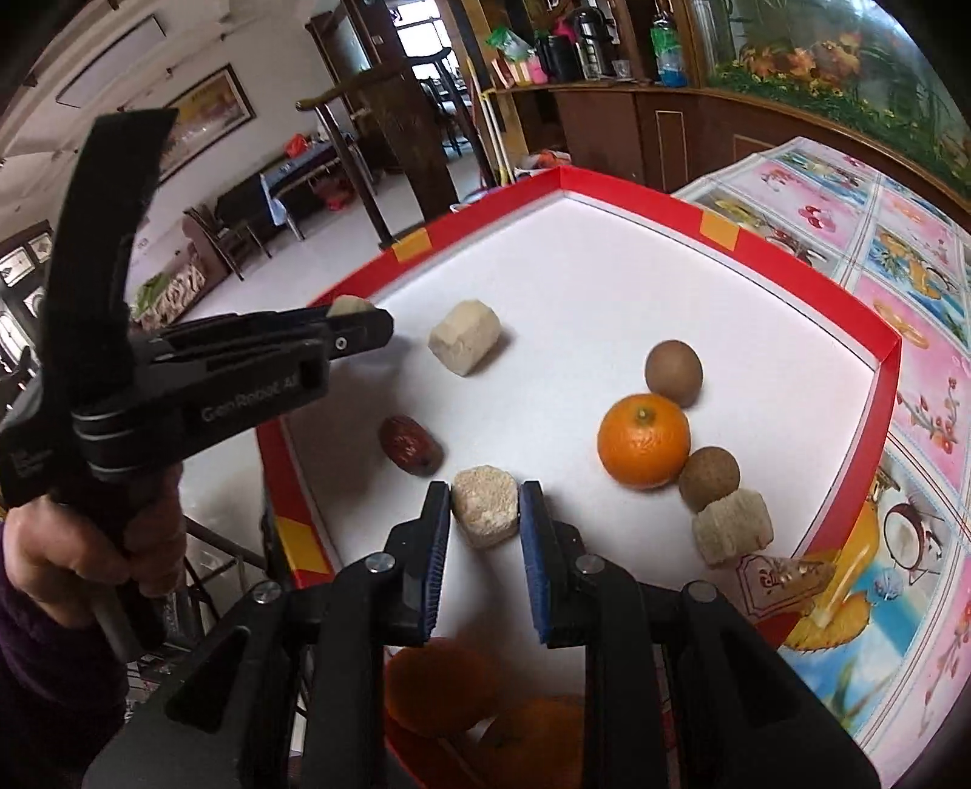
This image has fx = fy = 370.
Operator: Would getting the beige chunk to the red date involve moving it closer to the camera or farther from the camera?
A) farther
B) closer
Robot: A
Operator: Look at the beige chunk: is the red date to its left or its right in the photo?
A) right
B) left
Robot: B
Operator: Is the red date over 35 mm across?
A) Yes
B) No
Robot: B
